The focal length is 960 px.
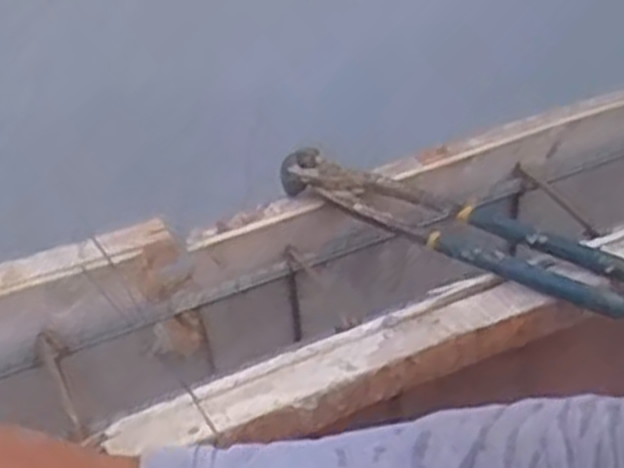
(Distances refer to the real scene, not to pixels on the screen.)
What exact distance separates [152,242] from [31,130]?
75.8cm

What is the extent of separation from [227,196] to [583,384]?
0.754 meters

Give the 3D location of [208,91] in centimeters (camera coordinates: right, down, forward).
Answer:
(-14.2, -19.7, 132.6)

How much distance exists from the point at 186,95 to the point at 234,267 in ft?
2.558

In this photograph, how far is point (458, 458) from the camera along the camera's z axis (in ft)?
1.157

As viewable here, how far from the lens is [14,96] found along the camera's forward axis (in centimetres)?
123.2

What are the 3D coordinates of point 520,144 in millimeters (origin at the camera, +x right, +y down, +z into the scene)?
(137, -59, 622)

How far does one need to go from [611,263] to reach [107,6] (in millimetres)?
921

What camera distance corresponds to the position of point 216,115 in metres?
1.332

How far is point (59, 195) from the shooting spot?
1.293 m

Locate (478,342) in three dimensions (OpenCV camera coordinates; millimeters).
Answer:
(82, 53, 469)

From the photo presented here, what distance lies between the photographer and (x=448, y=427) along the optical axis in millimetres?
370

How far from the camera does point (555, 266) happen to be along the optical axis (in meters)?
0.500

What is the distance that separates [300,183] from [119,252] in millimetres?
113

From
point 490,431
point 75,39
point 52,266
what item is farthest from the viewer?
point 75,39

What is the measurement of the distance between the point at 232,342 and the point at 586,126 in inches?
10.75

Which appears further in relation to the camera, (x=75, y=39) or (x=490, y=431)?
(x=75, y=39)

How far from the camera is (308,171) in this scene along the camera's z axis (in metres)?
0.574

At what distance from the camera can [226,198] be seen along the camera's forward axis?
1.357m

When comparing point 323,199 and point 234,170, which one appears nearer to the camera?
point 323,199

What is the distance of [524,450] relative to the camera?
1.140 ft

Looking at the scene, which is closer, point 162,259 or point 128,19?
point 162,259

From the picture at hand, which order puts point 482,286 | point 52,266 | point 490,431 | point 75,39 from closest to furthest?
point 490,431
point 482,286
point 52,266
point 75,39
